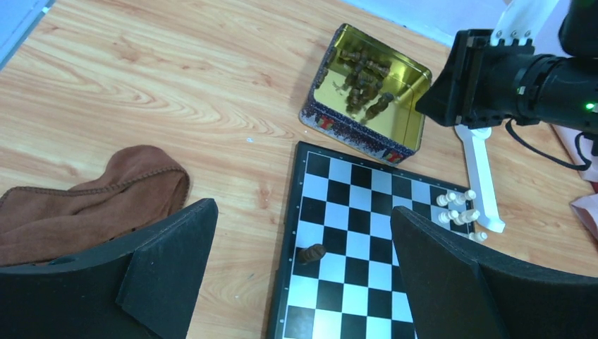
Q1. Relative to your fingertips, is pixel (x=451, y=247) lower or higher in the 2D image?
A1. Lower

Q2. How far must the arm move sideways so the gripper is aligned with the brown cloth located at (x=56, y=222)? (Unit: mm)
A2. Left by 225 mm

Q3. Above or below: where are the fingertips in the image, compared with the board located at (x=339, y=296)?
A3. Above

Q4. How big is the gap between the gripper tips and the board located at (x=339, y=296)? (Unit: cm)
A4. 23.5 cm

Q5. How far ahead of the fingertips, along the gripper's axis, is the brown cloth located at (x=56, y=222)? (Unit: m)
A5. 0.054 m

